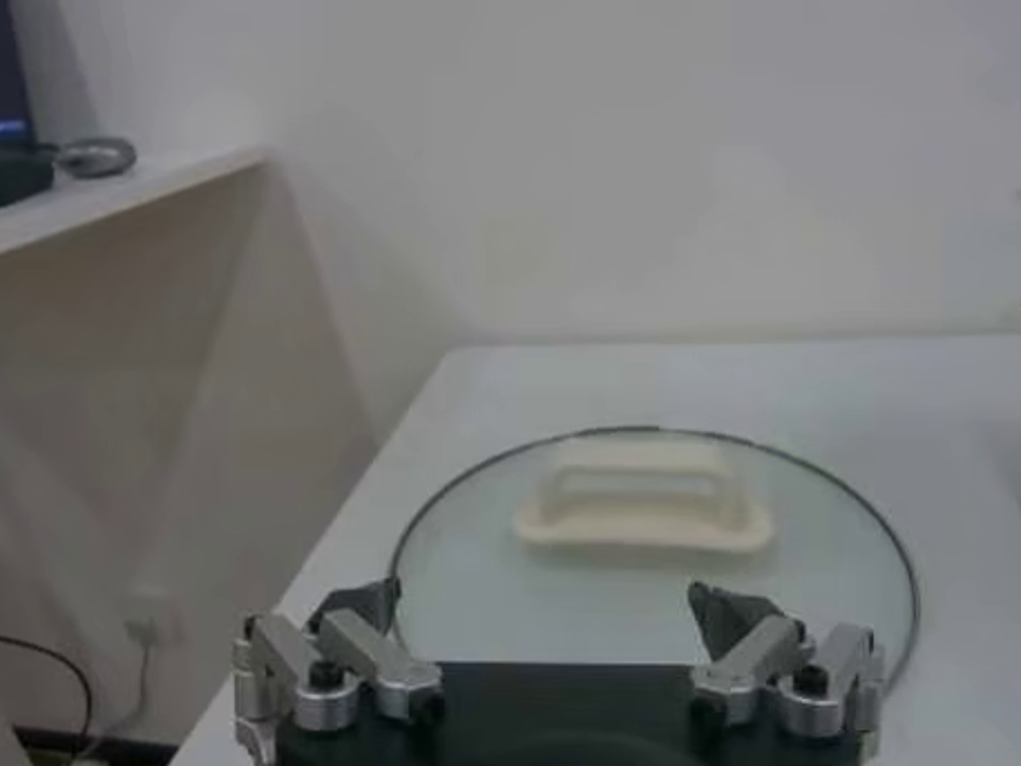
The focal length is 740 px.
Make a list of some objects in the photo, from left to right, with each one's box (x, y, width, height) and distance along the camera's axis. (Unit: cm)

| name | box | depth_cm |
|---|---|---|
| white wall socket | [123, 583, 60, 65] | 106.2 |
| glass pot lid | [393, 427, 525, 239] | 40.9 |

